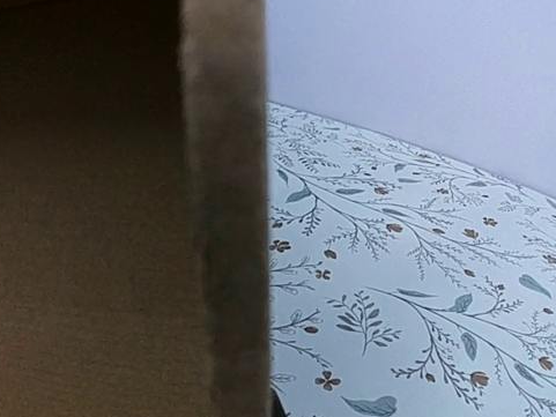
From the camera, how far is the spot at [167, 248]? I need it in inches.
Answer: about 3.4 in
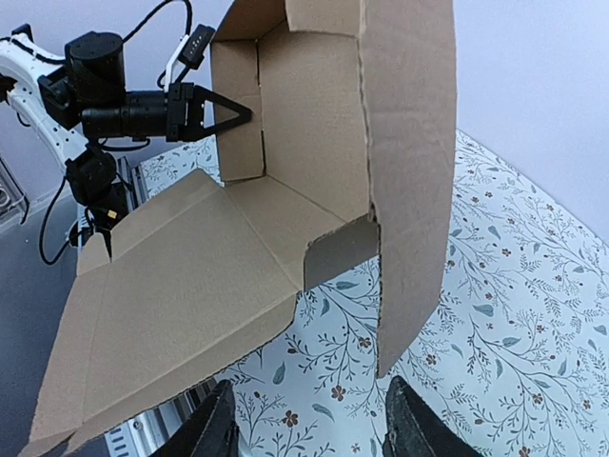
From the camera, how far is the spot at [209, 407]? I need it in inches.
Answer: about 2.9 in
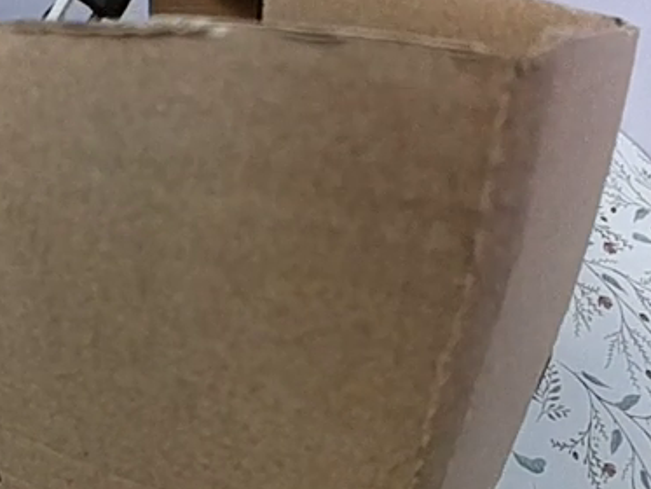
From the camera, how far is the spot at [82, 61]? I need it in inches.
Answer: about 2.0 in
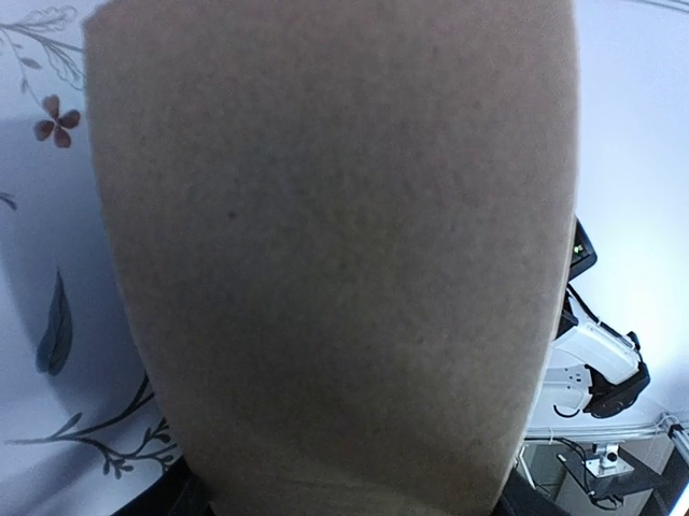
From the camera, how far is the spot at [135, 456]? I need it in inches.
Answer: about 3.7 in
